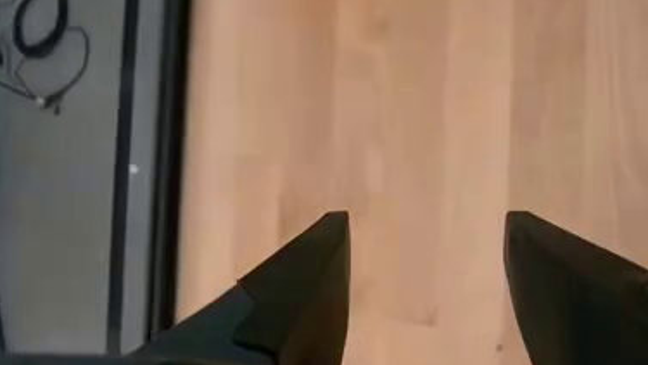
Q: Is distance camera to point (334, 4) smaller than 100 cm?
A: No B: Yes
A: B
Q: Next, the distance between point (7, 137) and point (334, 4).
A: 220 cm B: 407 cm
A: A
Q: Is point (595, 66) at less than 20 cm from the camera?
A: No B: Yes
A: A
Q: Point (7, 137) and point (234, 220): which of them is farther from the lens?
A: point (234, 220) B: point (7, 137)
A: B
Q: Estimate depth: point (501, 94).
A: 19 cm B: 36 cm
A: B
Q: Depth to point (215, 161), please.
A: 85 cm B: 50 cm C: 18 cm D: 30 cm
A: B
